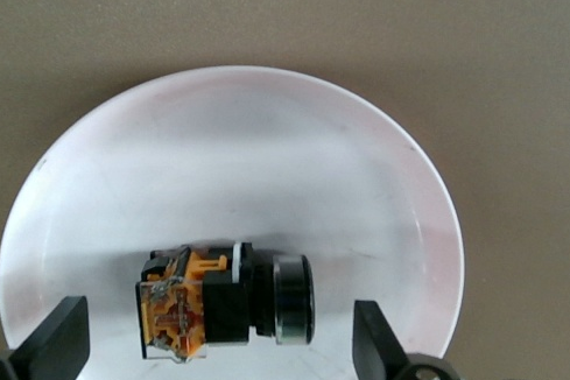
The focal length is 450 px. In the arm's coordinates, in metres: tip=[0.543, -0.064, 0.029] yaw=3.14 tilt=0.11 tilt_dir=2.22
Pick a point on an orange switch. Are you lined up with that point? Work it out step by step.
Orange switch: at (223, 308)
Spot straight below the gripper: (224, 304)
Offset right in the picture ≈ -0.001 m
Offset up in the picture ≈ -0.002 m
Picture right, in the arm's axes = (cos(yaw), sin(yaw)) = (cos(3.14), sin(3.14)) = (-1.000, 0.002)
Picture up, in the arm's axes = (-sin(yaw), cos(yaw)) = (-0.002, -1.000)
Move = offset right × picture right + offset up × picture up = -0.001 × (-1.000, 0.002) + (-0.002) × (-0.002, -1.000) = (0.001, 0.002) m
New position = tip + move = (0.543, -0.064) + (0.001, 0.002) = (0.544, -0.062) m
Distance to move = √(0.001² + 0.002²) = 0.002 m
Lined up (within 0.02 m)? 0.002 < 0.02, so yes
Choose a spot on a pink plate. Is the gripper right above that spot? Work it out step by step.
Pink plate: at (230, 157)
Spot straight below the gripper: (224, 304)
Offset right in the picture ≈ 0.003 m
Offset up in the picture ≈ 0.050 m
Picture right, in the arm's axes = (cos(yaw), sin(yaw)) = (cos(3.14), sin(3.14)) = (-1.000, 0.002)
Picture up, in the arm's axes = (-sin(yaw), cos(yaw)) = (-0.002, -1.000)
Move = offset right × picture right + offset up × picture up = 0.003 × (-1.000, 0.002) + 0.050 × (-0.002, -1.000) = (-0.003, -0.050) m
New position = tip + move = (0.543, -0.064) + (-0.003, -0.050) = (0.540, -0.114) m
Distance to move = √((-0.003)² + (-0.050)²) = 0.050 m
Lined up (within 0.02 m)? 0.050 ≥ 0.02, so no
